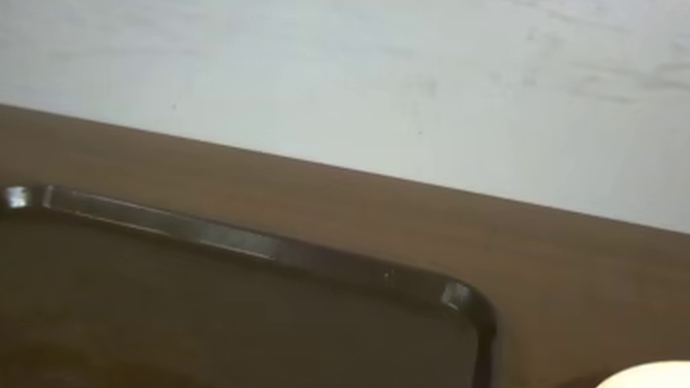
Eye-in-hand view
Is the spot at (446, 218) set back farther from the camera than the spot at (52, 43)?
No.

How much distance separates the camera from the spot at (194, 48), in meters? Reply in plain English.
I'd estimate 0.635 m.

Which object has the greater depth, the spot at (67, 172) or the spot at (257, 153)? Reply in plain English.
My answer is the spot at (257, 153).

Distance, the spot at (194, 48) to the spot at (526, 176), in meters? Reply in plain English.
Straight line: 0.355 m.

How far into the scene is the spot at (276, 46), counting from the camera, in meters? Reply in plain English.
The spot at (276, 46) sits about 0.614 m away.

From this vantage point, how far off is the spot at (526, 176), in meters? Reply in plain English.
Estimated at 0.607 m.

